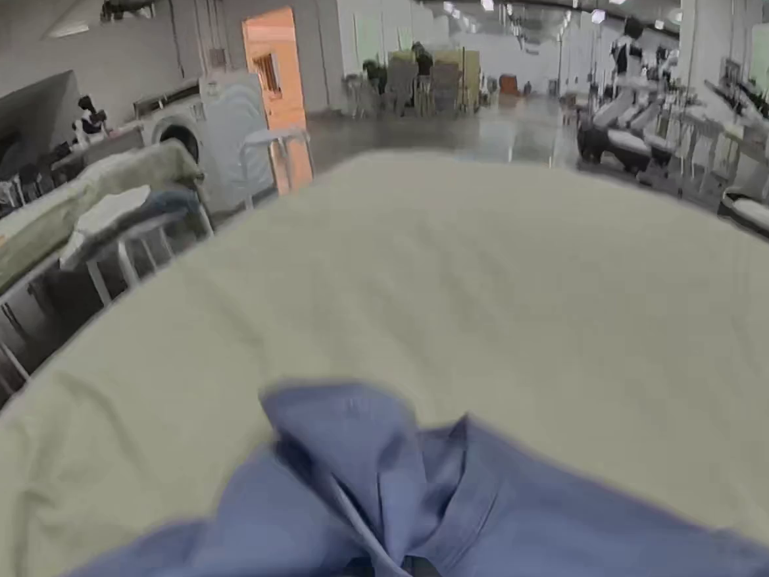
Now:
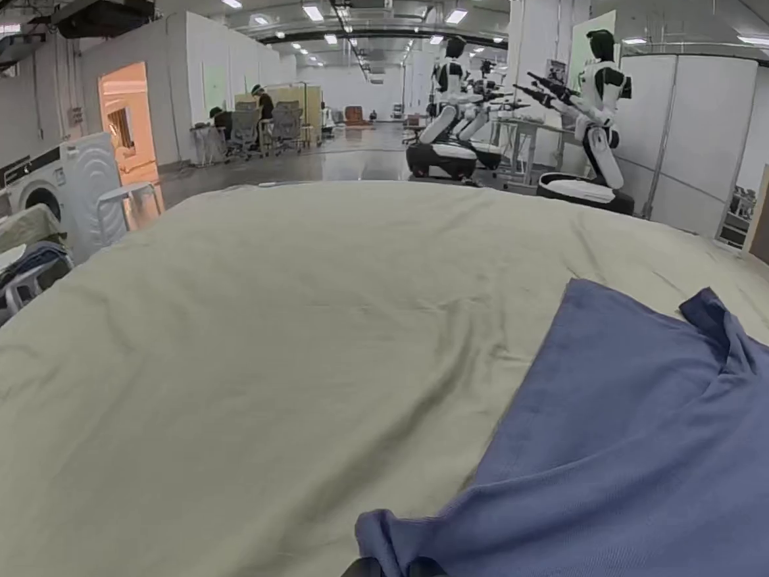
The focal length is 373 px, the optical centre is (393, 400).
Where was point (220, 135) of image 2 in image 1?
[373, 88]
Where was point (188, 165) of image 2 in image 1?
[338, 115]
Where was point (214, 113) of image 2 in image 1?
[367, 66]
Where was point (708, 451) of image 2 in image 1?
out of view
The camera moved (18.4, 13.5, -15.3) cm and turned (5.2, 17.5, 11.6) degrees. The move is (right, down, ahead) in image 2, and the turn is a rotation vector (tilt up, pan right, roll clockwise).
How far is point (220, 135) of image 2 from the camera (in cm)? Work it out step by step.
Same point in image 1: (373, 88)
Lens distortion: too large to triangulate
Depth ≈ 500.5 cm
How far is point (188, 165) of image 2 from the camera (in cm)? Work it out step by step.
Same point in image 1: (338, 115)
Lens distortion: too large to triangulate
Depth ≈ 534.6 cm
